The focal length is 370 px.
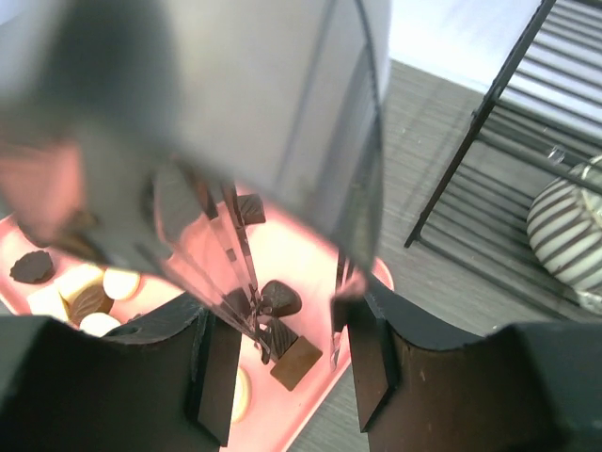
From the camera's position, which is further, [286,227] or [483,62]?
[483,62]

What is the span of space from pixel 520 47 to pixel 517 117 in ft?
0.815

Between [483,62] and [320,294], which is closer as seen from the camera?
[320,294]

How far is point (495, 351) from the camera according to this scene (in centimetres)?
4.0

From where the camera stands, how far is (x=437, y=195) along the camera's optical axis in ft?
0.863

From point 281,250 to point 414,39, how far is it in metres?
0.327

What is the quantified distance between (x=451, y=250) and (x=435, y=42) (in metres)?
0.275

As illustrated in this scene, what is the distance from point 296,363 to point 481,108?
20.6 cm

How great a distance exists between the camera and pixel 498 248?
12.85 inches

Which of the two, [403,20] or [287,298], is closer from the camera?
[287,298]

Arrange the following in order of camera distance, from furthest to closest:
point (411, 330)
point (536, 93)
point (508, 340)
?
point (536, 93) → point (411, 330) → point (508, 340)

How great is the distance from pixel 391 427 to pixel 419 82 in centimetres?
43.7

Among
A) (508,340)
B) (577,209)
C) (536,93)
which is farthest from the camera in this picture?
(536,93)

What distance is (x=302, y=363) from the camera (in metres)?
0.269

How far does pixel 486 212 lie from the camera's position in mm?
345

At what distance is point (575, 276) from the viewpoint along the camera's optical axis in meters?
0.266

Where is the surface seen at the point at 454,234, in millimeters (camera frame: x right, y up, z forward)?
(138, -8, 333)

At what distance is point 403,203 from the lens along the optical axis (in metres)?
0.352

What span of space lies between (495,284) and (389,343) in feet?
0.909

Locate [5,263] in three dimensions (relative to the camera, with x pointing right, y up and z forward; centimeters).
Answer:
(-25.3, -3.2, 31.0)

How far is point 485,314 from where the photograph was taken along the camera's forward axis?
300 mm

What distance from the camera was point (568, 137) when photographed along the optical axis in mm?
396

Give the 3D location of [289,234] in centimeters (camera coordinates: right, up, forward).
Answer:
(-1.2, -0.8, 33.1)
